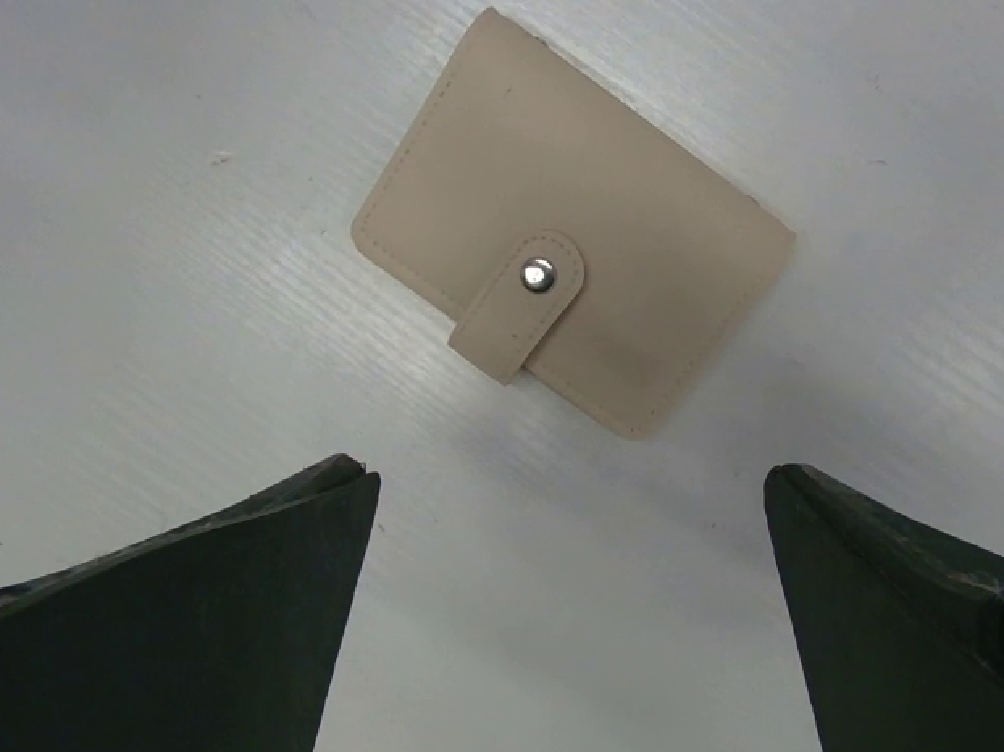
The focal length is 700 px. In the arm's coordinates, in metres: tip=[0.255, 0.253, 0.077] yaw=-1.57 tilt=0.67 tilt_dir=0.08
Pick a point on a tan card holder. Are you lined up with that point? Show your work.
Tan card holder: at (570, 309)
Going straight down, the gripper lands at: (584, 397)
Offset right in the image ≈ -0.004 m
Offset up in the image ≈ 0.027 m
Image right, in the arm's axes = (cos(yaw), sin(yaw)) = (cos(-1.57), sin(-1.57)) = (0.001, -1.000)
Image up, in the arm's axes = (-sin(yaw), cos(yaw)) = (1.000, 0.001)
Move = offset right × image right + offset up × image up = -0.004 × (0.001, -1.000) + 0.027 × (1.000, 0.001) = (0.027, 0.004) m
New position = tip + move = (0.255, 0.253) + (0.027, 0.004) = (0.282, 0.257) m
Length of the move = √(0.027² + 0.004²) = 0.027 m
Lined up (within 0.02 m)? 0.027 ≥ 0.02, so no
